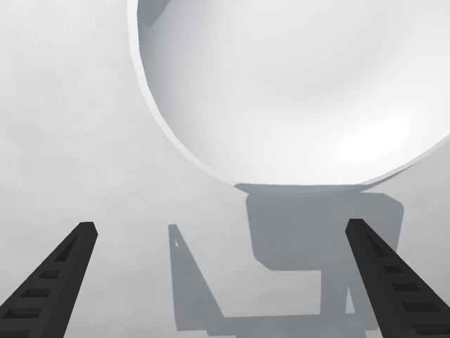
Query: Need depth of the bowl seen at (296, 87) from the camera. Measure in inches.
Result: approximately 5.8 in
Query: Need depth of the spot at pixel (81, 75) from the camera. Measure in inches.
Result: approximately 5.6 in
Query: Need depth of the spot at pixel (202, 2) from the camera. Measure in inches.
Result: approximately 4.7 in
